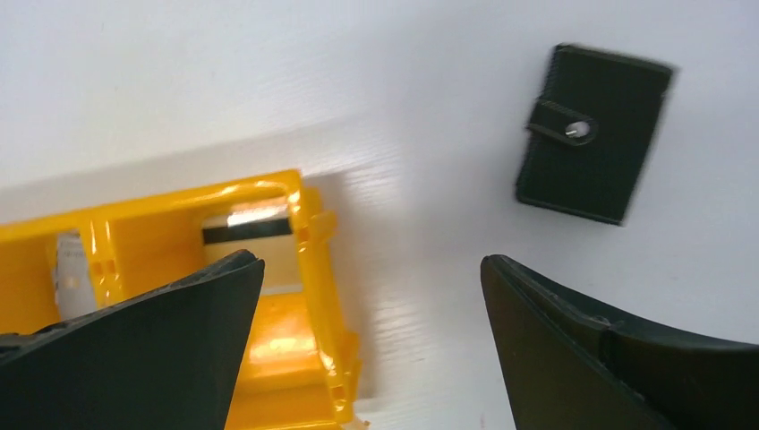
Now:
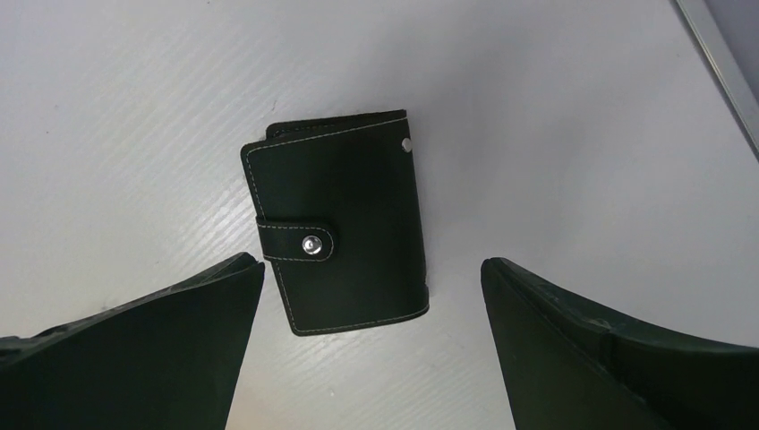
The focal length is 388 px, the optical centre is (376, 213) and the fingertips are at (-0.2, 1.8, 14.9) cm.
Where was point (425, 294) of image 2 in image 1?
[623, 209]
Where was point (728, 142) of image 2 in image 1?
out of view
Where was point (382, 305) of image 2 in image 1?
[594, 201]
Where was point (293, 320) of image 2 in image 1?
[522, 186]
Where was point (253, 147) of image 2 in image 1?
[564, 48]
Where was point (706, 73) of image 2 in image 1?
out of view
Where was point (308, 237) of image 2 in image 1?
[577, 123]
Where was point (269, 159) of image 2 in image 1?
[569, 62]
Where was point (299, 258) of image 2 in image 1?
[559, 135]
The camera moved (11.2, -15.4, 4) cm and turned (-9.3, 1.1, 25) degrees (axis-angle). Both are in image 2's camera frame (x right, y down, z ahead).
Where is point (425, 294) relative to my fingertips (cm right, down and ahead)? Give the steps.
Match in image 1: (623, 209)
Lens distortion: small
Without the rotation = (623, 209) rotated by (9.3, -1.1, -25) degrees = (583, 42)
Shift in y = 42 − 294 = -252 px
Pixels from centre = 42 − 213 = -171 px
Depth = (focal length × move down − pixels from centre × move ahead) ÷ shift = (388 × (-15.4) − (-171) × 4) ÷ (-252) = (-5975.2 − (-684)) ÷ (-252) = -5291.2 ÷ (-252) = 21.0 cm
Right of the camera = (x − centre x) × depth ÷ focal length = (425 − 376) × 21.0 ÷ 388 = 2.7 cm
Down from the camera = (y − centre y) × depth ÷ focal length = (294 − 213) × 21.0 ÷ 388 = 4.4 cm
Offset = (right, down, depth) − fingertips = (2.7, 4.4, 21.0) − (-0.2, 1.8, 14.9) = (2.9, 2.6, 6.1) cm
Between the fingers? no
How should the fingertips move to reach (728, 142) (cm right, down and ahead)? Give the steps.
Match in image 1: out of view, so can't triangulate
Depth ≈ 20.2 cm
Right of the camera ≈ 18.6 cm
Down from the camera ≈ -3.7 cm
Offset = (right, down, depth) − fingertips = (18.6, -3.7, 20.2) − (-0.2, 1.8, 14.9) = (18.8, -5.5, 5.3) cm
Between the fingers? no
